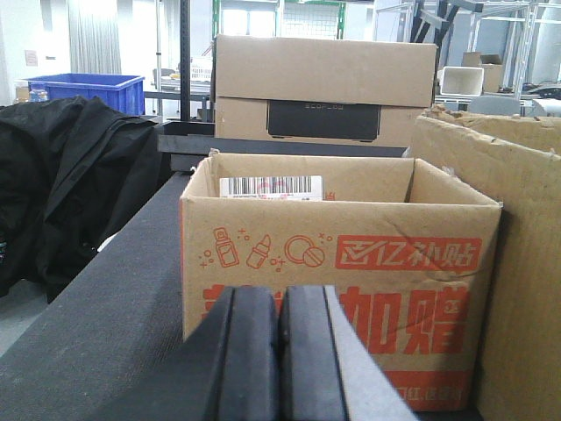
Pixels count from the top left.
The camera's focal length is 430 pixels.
viewer distance to point (x=378, y=268) = 26.9 cm
point (x=34, y=189) distance from viewpoint = 105.1 cm
point (x=266, y=58) depth value = 89.5 cm
